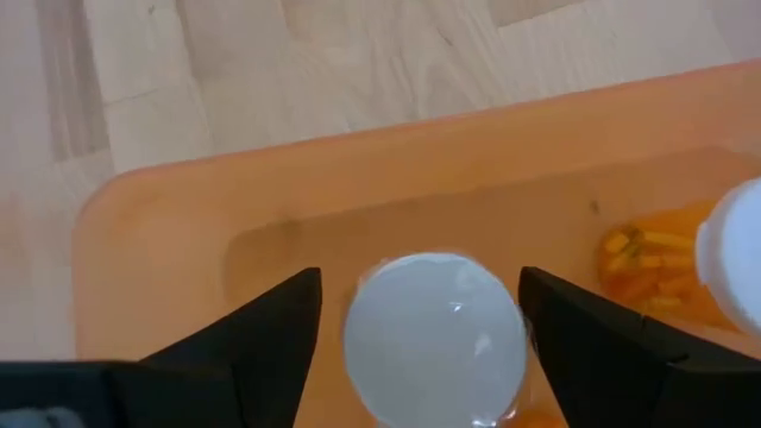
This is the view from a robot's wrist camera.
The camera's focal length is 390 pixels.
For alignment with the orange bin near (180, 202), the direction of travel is left.
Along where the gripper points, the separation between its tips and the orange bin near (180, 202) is 65 mm.
